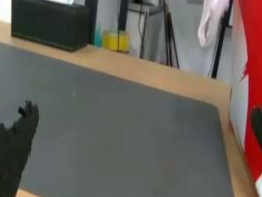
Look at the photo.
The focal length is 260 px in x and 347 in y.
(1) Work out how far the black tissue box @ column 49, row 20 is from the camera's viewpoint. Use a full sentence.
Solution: The distance between the lens and the black tissue box @ column 49, row 20 is 0.76 meters.
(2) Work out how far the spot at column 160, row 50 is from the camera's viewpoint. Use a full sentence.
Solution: The distance between the lens and the spot at column 160, row 50 is 2.87 meters.
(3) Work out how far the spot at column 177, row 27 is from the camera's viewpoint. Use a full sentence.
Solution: The distance between the lens and the spot at column 177, row 27 is 2.93 meters.
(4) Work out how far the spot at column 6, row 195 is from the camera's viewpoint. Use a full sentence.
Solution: The distance between the lens and the spot at column 6, row 195 is 0.10 meters.
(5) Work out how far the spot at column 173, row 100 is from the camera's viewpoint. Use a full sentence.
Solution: The distance between the lens and the spot at column 173, row 100 is 0.57 meters.
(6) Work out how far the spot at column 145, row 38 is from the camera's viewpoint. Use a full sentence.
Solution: The distance between the lens and the spot at column 145, row 38 is 2.39 meters.
